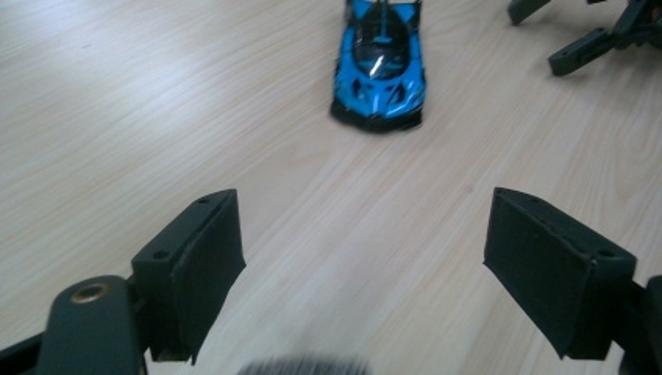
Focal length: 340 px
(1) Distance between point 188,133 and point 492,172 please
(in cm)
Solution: 20.8cm.
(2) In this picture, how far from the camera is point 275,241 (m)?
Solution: 0.189m.
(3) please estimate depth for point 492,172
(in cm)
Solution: 22.4cm.
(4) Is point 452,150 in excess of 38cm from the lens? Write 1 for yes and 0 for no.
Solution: 0
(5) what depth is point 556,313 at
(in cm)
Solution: 7.1cm.
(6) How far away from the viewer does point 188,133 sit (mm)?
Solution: 233mm.
